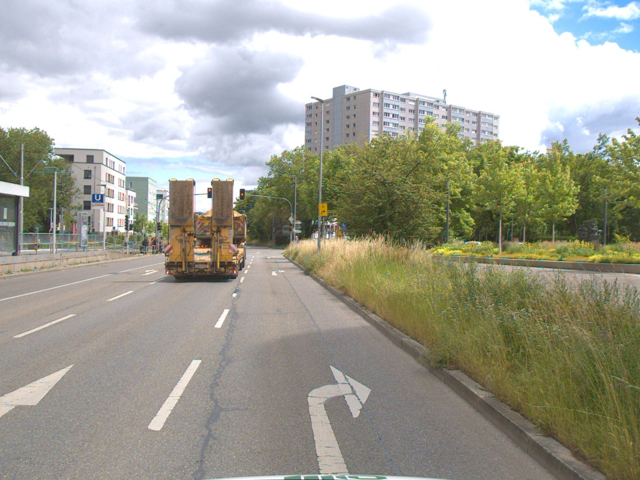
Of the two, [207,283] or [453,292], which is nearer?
[453,292]

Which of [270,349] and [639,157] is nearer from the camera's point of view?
[270,349]

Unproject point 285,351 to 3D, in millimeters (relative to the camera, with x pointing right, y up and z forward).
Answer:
(-467, -1452, 8789)

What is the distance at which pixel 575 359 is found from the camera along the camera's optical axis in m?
5.22

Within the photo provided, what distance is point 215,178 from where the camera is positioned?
2254 cm

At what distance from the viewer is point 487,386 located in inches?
248

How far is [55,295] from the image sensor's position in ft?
58.0

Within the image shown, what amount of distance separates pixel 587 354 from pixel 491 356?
1055mm

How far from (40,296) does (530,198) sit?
36.9m

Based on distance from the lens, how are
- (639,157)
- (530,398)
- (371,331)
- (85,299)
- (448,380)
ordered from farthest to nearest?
1. (639,157)
2. (85,299)
3. (371,331)
4. (448,380)
5. (530,398)

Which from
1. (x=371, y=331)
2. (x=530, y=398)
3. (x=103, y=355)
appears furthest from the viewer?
(x=371, y=331)

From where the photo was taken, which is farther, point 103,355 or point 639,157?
point 639,157

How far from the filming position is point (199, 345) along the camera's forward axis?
932 centimetres

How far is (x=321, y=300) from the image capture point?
1629 cm

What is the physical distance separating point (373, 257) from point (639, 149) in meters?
15.3

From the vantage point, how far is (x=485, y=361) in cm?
652

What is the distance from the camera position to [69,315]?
12.8 metres

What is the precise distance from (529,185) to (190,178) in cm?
3144

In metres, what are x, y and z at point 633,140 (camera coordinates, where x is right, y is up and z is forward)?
(12.89, 3.90, 26.89)

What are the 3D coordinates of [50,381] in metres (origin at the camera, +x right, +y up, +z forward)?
(-2.89, -1.44, 6.86)

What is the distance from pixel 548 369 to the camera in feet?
17.9

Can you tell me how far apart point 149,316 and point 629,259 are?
21.4m

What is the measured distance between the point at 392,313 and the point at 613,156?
2072cm
